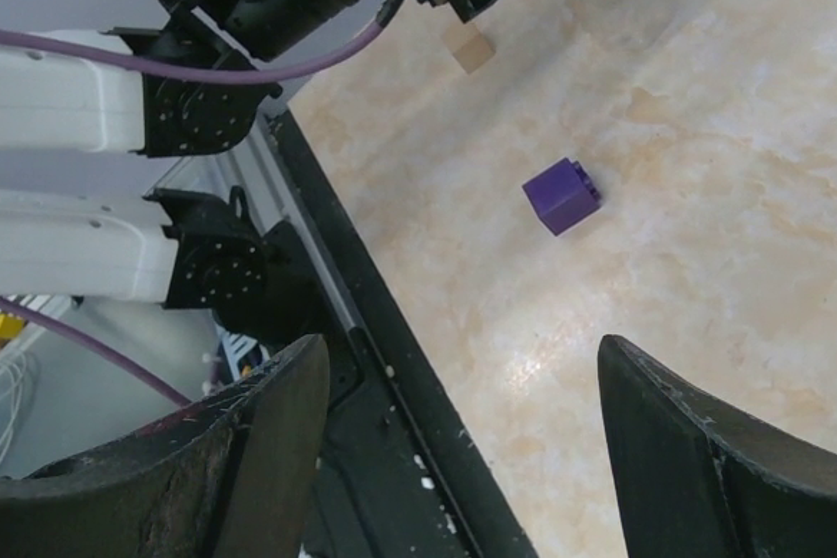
Input: How wide is the purple cube, so I know how far to open the claw?
Output: approx. 4.2 centimeters
Input: the bottle seen at (x=621, y=7) or the purple cube nearer to camera
Output: the purple cube
Input: Kindly provide the distance between the purple cube seen at (x=562, y=194) and the wooden block seen at (x=469, y=45).
Output: approx. 19.1 centimeters
Input: Tell me the distance from the camera to the wooden block seen at (x=469, y=45).
Output: approx. 53.4 centimeters
